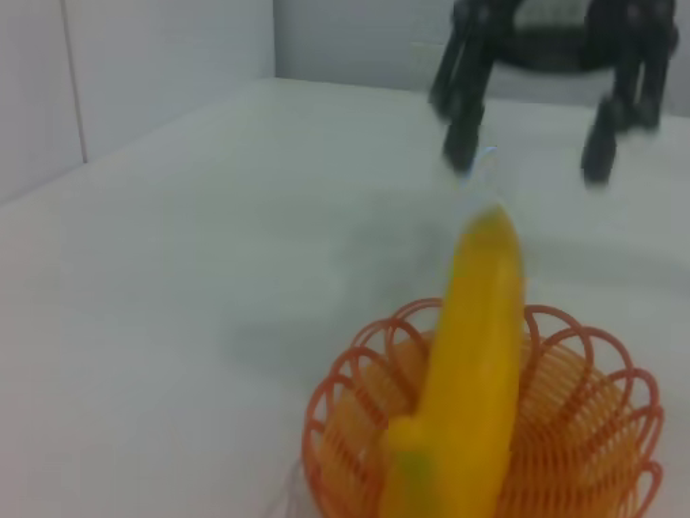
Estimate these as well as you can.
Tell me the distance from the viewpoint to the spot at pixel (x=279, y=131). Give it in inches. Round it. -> The camera is 31 in from the spot at pixel (x=279, y=131).
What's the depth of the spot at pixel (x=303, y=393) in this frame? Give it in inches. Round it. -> 16 in, roughly.
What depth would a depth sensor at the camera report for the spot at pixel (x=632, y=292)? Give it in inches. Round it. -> Roughly 20 in.
